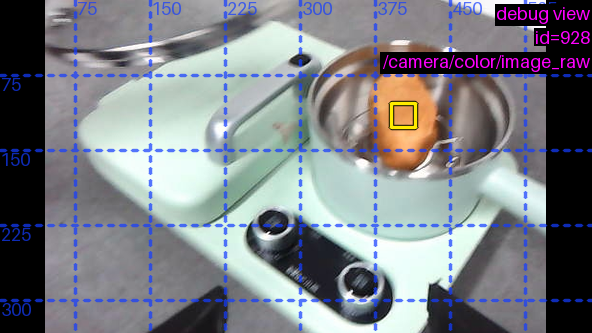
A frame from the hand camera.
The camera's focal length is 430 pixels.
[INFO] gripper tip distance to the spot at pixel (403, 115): 23.8 cm
